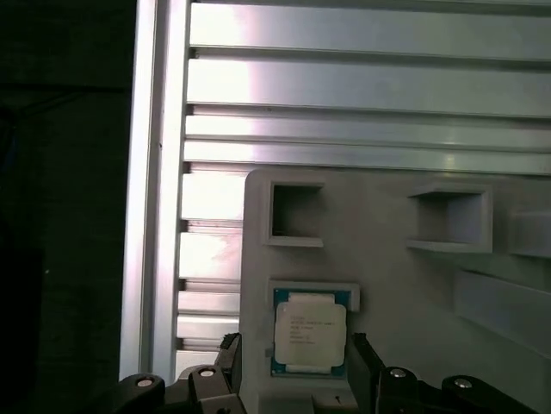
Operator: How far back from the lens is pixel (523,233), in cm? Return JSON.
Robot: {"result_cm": 21.1}
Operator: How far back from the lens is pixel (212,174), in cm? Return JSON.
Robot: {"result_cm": 23.2}
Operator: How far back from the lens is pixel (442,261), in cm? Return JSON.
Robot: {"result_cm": 22.2}
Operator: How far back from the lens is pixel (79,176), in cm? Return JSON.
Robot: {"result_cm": 105.6}
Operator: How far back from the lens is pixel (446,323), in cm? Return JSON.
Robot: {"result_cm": 22.2}
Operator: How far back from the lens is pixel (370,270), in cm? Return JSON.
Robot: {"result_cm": 22.2}
